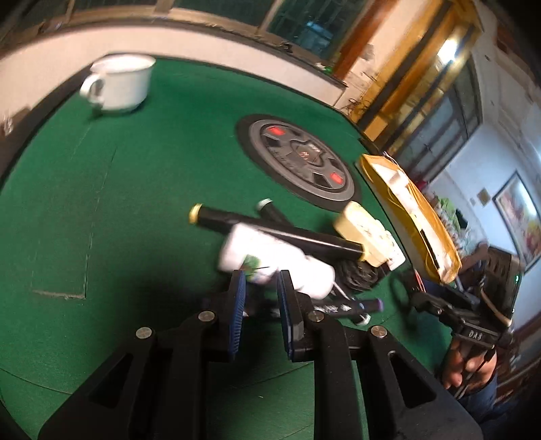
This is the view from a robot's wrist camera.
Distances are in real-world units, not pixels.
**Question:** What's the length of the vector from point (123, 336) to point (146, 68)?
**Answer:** 25.6 cm

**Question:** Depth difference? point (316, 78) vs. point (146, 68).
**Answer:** 102.8 cm

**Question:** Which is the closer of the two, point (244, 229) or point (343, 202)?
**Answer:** Point (244, 229)

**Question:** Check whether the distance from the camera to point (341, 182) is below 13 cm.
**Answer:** No

